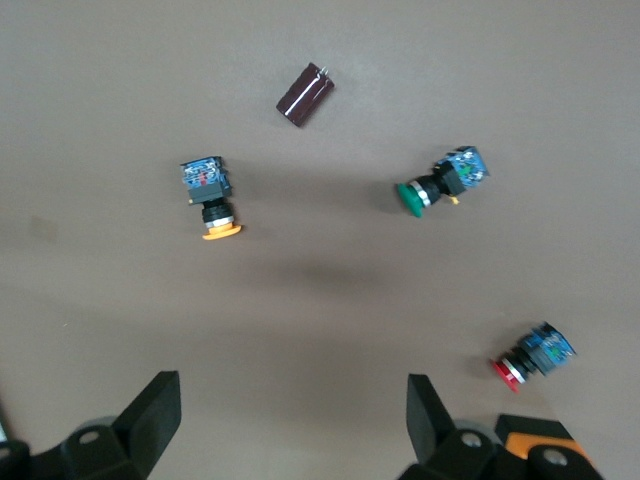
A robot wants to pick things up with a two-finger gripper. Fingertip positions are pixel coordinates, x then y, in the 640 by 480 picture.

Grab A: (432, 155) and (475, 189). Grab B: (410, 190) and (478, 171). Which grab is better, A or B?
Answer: A

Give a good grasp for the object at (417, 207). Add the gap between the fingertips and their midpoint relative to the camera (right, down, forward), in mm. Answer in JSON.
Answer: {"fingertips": [[425, 155], [456, 209]], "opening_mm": 63, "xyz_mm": [116, -57, 379]}

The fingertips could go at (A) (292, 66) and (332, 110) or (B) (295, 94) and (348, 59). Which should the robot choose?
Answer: A

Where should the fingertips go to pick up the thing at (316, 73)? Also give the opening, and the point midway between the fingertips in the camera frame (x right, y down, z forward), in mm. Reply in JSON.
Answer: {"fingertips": [[285, 77], [326, 115]], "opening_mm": 51, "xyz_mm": [-15, -136, 362]}

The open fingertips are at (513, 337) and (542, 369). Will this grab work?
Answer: Yes

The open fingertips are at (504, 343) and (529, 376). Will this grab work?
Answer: Yes

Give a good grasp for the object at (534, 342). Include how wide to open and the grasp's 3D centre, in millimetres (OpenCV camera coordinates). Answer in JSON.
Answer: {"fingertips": [[493, 374], [561, 327]], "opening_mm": 90, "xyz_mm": [226, 122, 425]}

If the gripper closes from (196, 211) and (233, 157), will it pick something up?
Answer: Yes

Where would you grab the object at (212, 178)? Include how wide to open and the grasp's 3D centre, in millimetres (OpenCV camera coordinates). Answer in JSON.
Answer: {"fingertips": [[187, 202], [242, 189]], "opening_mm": 59, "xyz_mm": [-109, -46, 391]}

